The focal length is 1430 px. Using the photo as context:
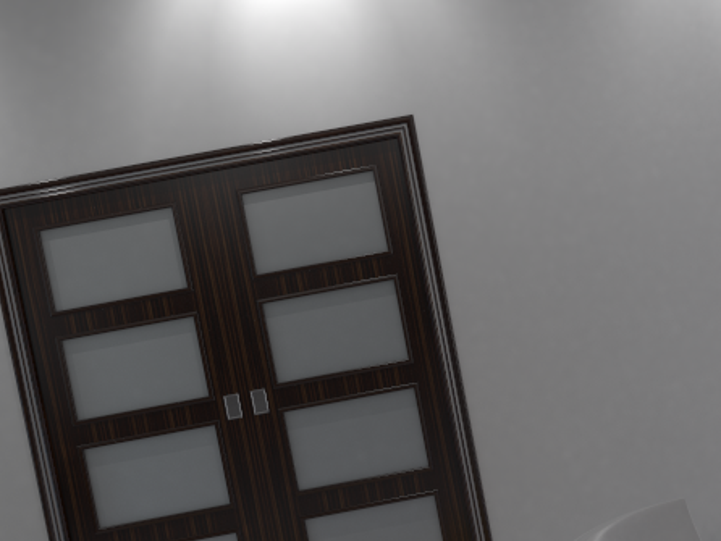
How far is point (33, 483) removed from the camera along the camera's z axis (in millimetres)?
5924

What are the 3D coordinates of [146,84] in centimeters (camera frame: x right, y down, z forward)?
(-85, -74, 589)

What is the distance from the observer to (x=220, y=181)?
5893mm

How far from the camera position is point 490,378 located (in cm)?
581

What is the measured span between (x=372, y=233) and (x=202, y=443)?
1102 mm

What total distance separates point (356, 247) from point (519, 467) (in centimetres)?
112

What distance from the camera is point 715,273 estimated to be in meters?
5.75

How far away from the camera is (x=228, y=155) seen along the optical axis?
5861mm

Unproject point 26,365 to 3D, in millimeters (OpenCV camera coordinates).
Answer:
(-1331, 387, 5914)

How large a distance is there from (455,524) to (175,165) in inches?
72.5

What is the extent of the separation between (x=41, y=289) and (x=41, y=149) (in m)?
0.56

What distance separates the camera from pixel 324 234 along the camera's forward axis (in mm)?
5883

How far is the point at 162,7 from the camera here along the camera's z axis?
588 centimetres

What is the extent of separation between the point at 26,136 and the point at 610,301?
2431 mm

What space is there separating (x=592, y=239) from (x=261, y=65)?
59.3 inches

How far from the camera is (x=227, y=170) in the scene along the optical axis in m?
5.89

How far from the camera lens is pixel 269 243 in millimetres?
5898

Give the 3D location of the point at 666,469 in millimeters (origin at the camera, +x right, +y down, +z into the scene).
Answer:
(1255, 816, 5770)
